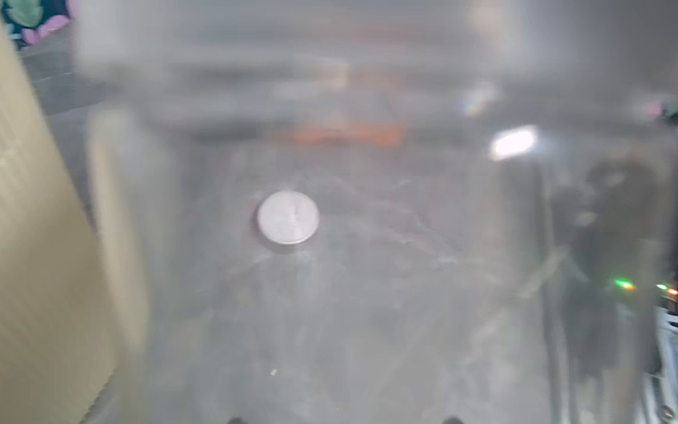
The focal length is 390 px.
How far is the spot at (325,363) from where the picture was taken? Answer: 31.9 centimeters.
The spot at (46,290): more than 44 centimeters from the lens or not? Answer yes or no. Answer: No.
distance from camera to the spot at (9,137)? Answer: 18.0 centimeters.
the spot at (20,131) further than 9 centimeters from cam
Answer yes or no. Answer: Yes.
Find the distance between the spot at (267,406) and the camera. Answer: 29.8 centimeters.
Quick one: depth of the spot at (492,390)? Answer: 31.5 centimeters.
Calculate the distance from the spot at (325,363) to the spot at (657,398). Answer: 29.2 centimeters.
